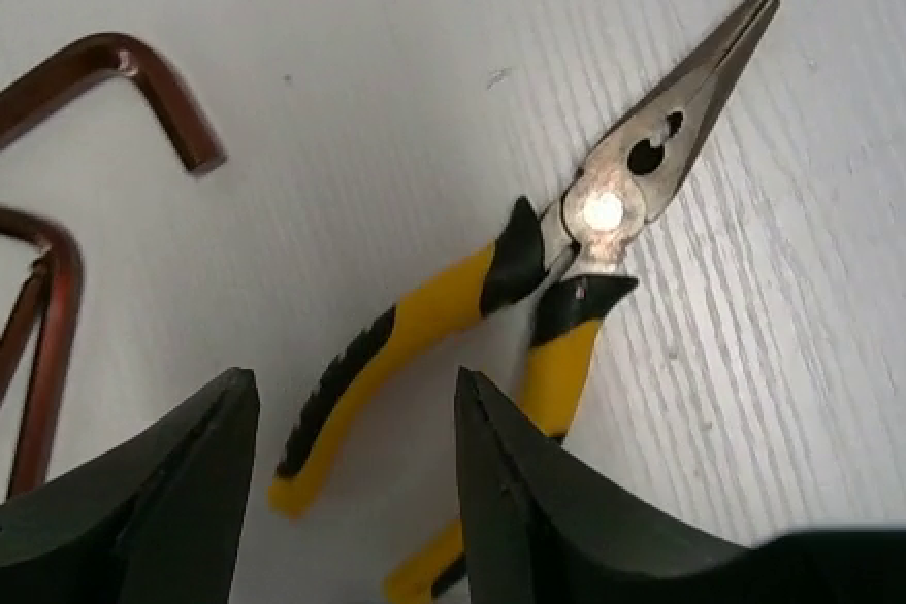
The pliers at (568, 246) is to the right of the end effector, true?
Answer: yep
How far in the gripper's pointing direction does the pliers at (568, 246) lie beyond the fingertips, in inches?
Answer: 1.7 inches
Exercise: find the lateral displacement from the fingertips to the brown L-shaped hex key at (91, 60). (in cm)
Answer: left by 7.0 centimeters
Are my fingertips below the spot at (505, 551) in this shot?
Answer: nope
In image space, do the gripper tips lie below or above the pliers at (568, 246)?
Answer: below
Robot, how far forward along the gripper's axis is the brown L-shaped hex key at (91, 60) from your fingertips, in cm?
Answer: 9.5 centimeters
